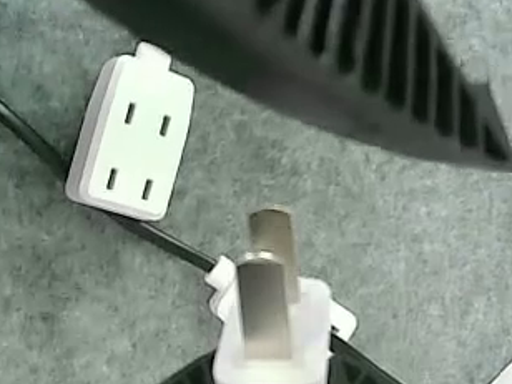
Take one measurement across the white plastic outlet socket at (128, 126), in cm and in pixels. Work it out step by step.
Real size ~ 3.2 cm
Opposite edges: (86, 115), (185, 143)
Size in pixels = sqrt((185 - 86)**2 + (143 - 115)**2) = 103 px
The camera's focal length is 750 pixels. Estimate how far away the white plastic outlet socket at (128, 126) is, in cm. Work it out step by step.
Distance = focal length * real size / size in pixels = 750 * 3.2 / 103 = 23.3 cm
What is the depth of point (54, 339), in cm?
25.9
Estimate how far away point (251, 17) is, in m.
0.065
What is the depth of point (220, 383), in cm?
11.1
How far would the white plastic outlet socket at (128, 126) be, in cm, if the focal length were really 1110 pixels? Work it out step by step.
Distance = focal length * real size / size in pixels = 1110 * 3.2 / 103 = 34.5 cm
